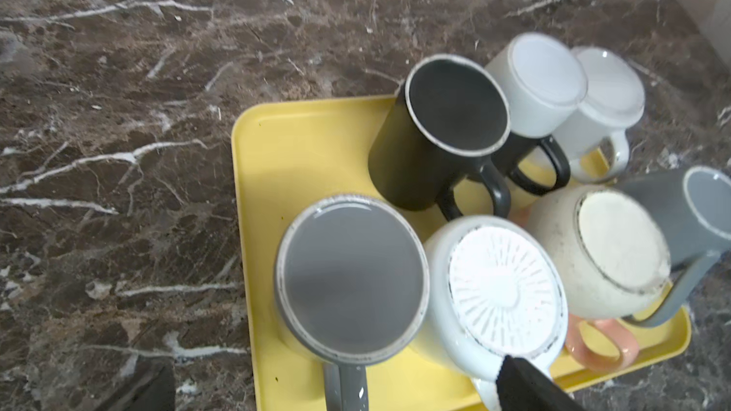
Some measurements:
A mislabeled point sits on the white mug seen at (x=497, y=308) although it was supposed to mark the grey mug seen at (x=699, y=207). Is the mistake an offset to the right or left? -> left
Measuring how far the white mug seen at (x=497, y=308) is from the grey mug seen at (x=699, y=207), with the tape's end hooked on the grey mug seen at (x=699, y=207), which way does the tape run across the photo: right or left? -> left
